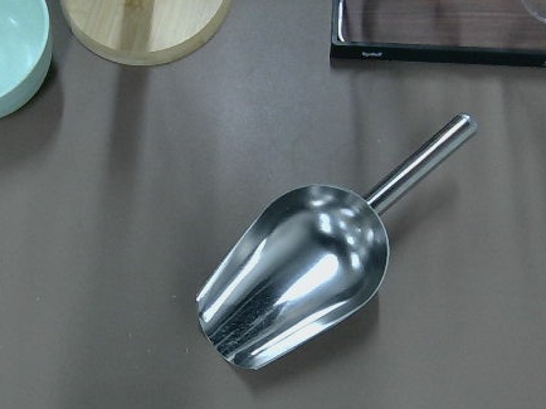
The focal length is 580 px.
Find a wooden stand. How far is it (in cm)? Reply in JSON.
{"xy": [130, 22], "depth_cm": 48.7}
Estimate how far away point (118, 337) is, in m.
0.44
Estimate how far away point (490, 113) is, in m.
0.47
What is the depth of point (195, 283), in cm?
44.3
